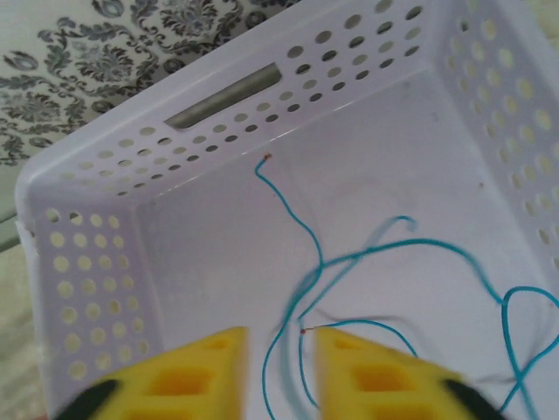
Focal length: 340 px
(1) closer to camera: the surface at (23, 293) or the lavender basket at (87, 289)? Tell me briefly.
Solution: The closer one is the lavender basket at (87, 289).
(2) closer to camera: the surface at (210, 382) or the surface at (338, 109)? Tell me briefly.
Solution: The closer one is the surface at (210, 382).
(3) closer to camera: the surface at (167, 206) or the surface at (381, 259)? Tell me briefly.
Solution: The closer one is the surface at (381, 259).
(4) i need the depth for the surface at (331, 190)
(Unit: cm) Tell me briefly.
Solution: Estimated at 21.8 cm.
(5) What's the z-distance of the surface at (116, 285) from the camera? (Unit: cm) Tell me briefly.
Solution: About 22.4 cm.
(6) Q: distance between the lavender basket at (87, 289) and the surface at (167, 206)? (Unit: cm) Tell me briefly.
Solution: 7.6 cm or so.
